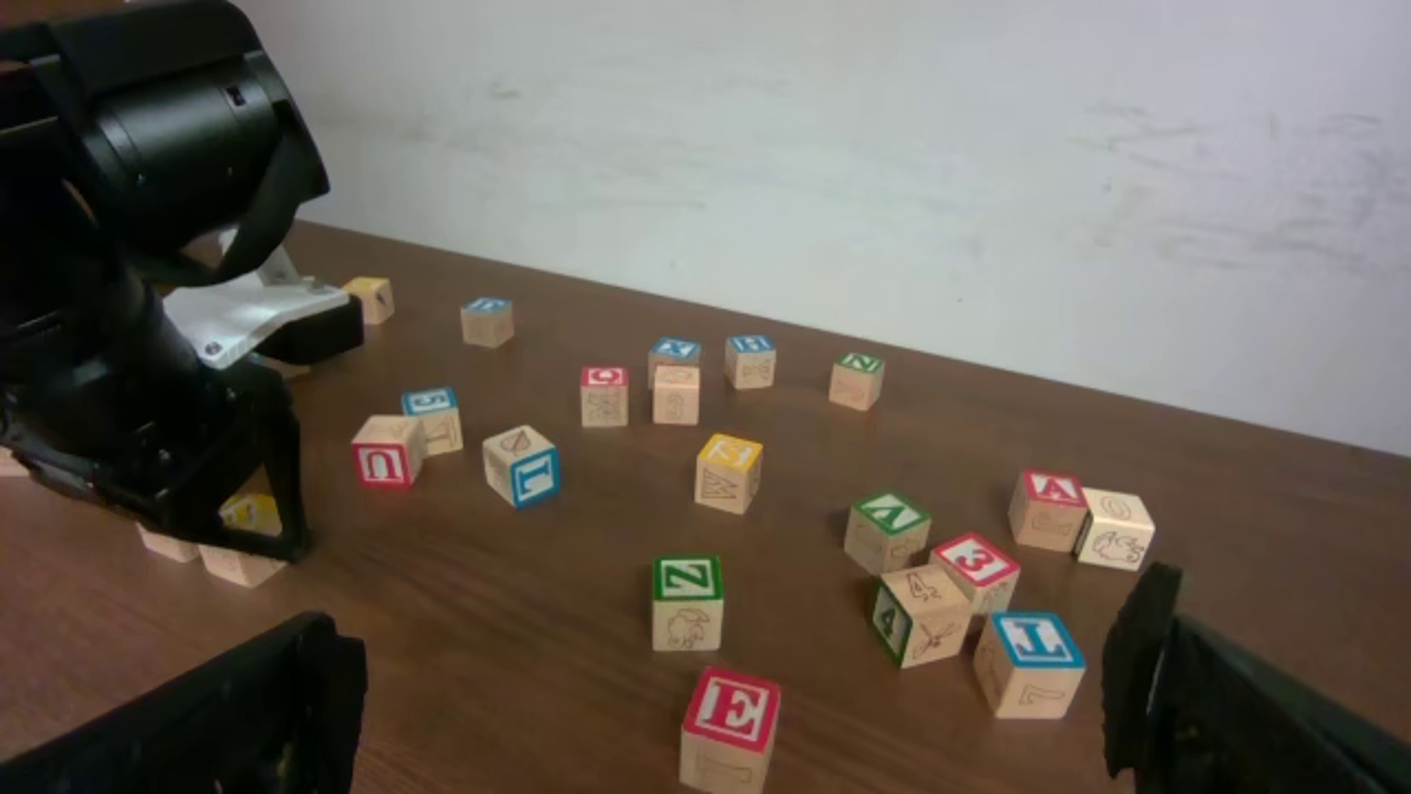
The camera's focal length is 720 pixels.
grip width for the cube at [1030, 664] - 4.2 cm
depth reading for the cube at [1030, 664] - 28.3 cm
